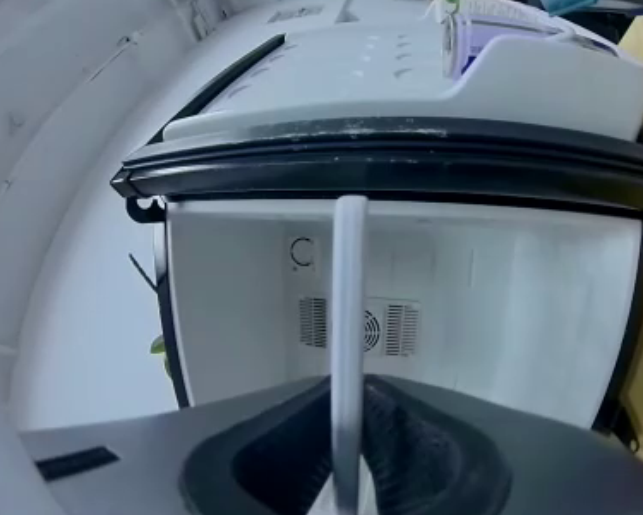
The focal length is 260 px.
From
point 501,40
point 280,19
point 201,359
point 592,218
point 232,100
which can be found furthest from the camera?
point 280,19

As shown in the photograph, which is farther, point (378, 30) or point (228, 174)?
point (378, 30)

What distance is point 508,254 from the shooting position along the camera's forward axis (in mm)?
310

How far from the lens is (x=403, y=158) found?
122mm

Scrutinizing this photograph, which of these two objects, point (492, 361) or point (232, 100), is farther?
point (492, 361)

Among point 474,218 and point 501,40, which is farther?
point 474,218

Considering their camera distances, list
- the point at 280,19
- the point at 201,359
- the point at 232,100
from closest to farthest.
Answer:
the point at 232,100 < the point at 201,359 < the point at 280,19

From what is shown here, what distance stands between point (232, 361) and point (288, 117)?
0.988ft

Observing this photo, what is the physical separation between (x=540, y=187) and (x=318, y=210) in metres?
0.146

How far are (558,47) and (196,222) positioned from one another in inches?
12.39

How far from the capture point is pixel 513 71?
0.306 feet

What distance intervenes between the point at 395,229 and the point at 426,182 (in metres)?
0.245

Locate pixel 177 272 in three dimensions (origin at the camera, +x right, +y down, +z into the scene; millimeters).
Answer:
(-144, 15, 247)

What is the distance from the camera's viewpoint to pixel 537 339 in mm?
241

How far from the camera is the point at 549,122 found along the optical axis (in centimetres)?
10.1

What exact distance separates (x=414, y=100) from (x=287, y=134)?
0.075 m

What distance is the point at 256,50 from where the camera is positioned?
0.317m

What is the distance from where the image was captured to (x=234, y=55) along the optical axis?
1641 millimetres

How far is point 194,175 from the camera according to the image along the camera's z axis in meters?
0.170

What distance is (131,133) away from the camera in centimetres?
146.4

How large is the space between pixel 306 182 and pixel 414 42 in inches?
10.57

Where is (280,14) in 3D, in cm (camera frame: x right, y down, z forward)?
(-45.4, -221.7, 185.6)

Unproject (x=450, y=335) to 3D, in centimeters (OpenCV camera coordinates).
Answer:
(19.6, 12.3, 36.2)
